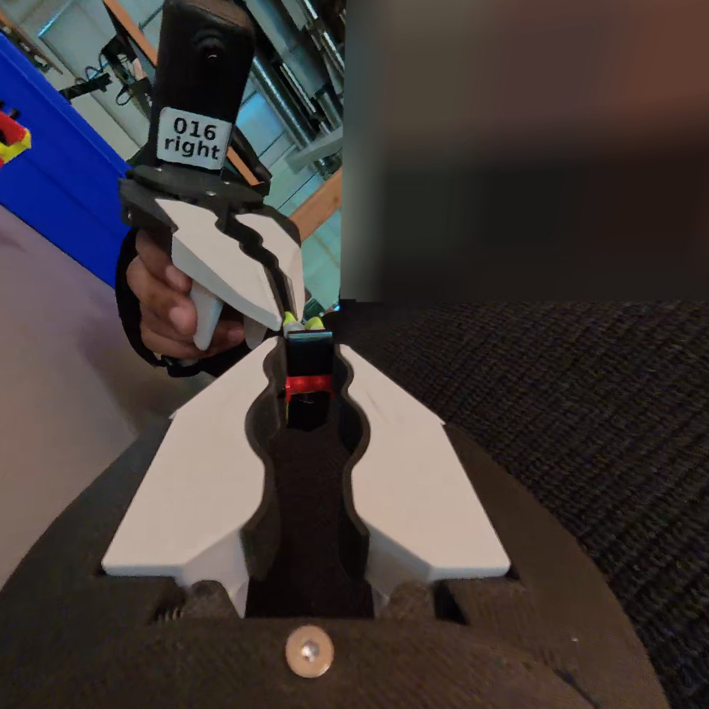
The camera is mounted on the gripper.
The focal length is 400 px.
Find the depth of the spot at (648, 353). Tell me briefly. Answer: Approximately 18.2 centimetres.
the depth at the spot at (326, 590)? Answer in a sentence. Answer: Its depth is about 18.3 centimetres.
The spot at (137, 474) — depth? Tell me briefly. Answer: Approximately 7.4 centimetres.
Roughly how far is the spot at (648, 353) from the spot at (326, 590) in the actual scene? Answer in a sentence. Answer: They're about 17.8 centimetres apart.
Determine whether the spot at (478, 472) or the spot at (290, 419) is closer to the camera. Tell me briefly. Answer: The spot at (478, 472), it seems.
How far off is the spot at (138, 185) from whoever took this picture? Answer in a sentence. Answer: I'd say 20.1 centimetres.
